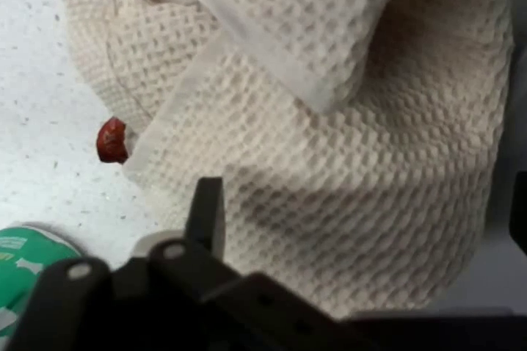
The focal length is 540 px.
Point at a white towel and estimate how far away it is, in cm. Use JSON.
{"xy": [337, 159], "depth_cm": 15.8}
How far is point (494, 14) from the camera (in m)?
0.165
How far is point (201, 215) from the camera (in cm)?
13.4
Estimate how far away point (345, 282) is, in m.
0.171
